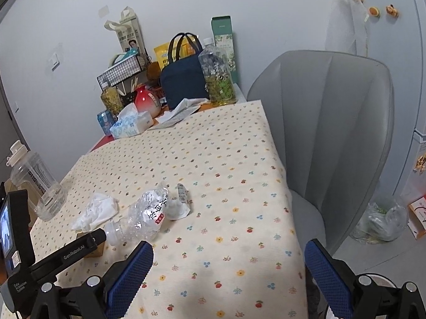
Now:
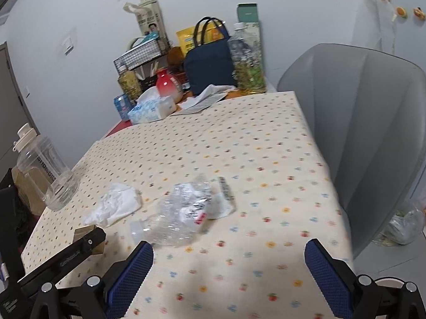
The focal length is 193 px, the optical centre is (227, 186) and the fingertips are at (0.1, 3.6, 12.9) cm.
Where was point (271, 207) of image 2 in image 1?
[223, 207]
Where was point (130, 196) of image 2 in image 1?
[108, 204]
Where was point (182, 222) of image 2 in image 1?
[144, 222]
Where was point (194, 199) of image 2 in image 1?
[155, 202]
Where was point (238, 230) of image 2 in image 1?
[193, 228]
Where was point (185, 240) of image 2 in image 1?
[149, 237]
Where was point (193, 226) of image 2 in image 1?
[154, 225]
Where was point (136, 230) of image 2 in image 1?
[110, 230]
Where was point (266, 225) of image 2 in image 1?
[217, 223]
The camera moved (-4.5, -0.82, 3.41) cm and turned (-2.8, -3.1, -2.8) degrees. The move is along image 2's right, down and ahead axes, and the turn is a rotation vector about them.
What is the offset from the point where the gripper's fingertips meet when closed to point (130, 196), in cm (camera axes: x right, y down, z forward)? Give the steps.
Match in image 1: (108, 204)
Lens distortion: too large to triangulate
Estimated depth ≈ 27.5 cm
Right of the camera ≈ -15.3 cm
Down from the camera ≈ 1.6 cm
From the fingertips = (right, down, depth) − fingertips = (-15.3, 1.6, 27.5) − (0.1, 3.6, 12.9) = (-15.4, -2.0, 14.6) cm
If I closed now, would that point be between the fingertips? no
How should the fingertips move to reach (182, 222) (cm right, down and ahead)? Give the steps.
Match in image 1: (144, 222)
Lens distortion: too large to triangulate
Estimated depth ≈ 19.1 cm
Right of the camera ≈ -4.7 cm
Down from the camera ≈ 3.7 cm
From the fingertips = (right, down, depth) − fingertips = (-4.7, 3.7, 19.1) − (0.1, 3.6, 12.9) = (-4.8, 0.1, 6.2) cm
If I closed now, would that point be between the fingertips? no
